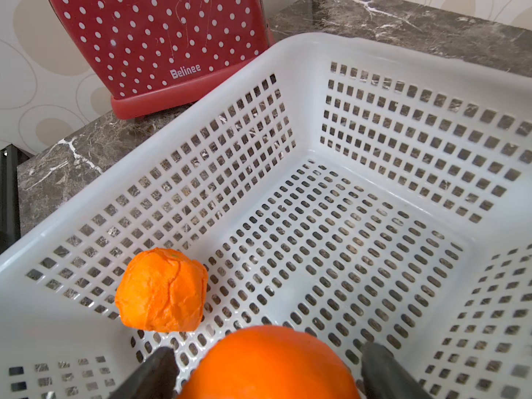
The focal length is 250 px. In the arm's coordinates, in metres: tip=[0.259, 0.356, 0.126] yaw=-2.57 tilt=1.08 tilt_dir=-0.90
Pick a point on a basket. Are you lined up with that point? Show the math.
Basket: at (384, 189)
Spot straight below the gripper: (296, 378)
Gap right in the picture ≈ 0.098 m
Gap up in the picture ≈ 0.150 m
Picture right, in the arm's axes = (cos(yaw), sin(yaw)) = (cos(-2.57), sin(-2.57)) = (-0.841, -0.541)
Picture up, in the arm's axes = (-sin(yaw), cos(yaw)) = (0.541, -0.841)
Move = gap right * picture right + gap up * picture up = 0.098 * (-0.841, -0.541) + 0.150 * (0.541, -0.841) = (-0.001, -0.179) m
Goal = tip + move = (0.259, 0.356) + (-0.001, -0.179) = (0.258, 0.177) m
Length of the move = sqrt((-0.001)^2 + (-0.179)^2) = 0.179 m
Lined up (within 0.02 m)? 0.179 >= 0.02, so no
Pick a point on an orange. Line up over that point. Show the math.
Orange: at (160, 296)
Spot straight below the gripper: (296, 378)
Gap right in the picture ≈ -0.087 m
Gap up in the picture ≈ 0.043 m
Picture right, in the arm's axes = (cos(yaw), sin(yaw)) = (cos(-2.57), sin(-2.57)) = (-0.841, -0.541)
Picture up, in the arm's axes = (-sin(yaw), cos(yaw)) = (0.541, -0.841)
Move = gap right * picture right + gap up * picture up = -0.087 * (-0.841, -0.541) + 0.043 * (0.541, -0.841) = (0.096, 0.011) m
Goal = tip + move = (0.259, 0.356) + (0.096, 0.011) = (0.355, 0.367) m
Length of the move = sqrt(0.096^2 + 0.011^2) = 0.097 m
Lined up to begin with (within 0.02 m)? 0.097 >= 0.02, so no
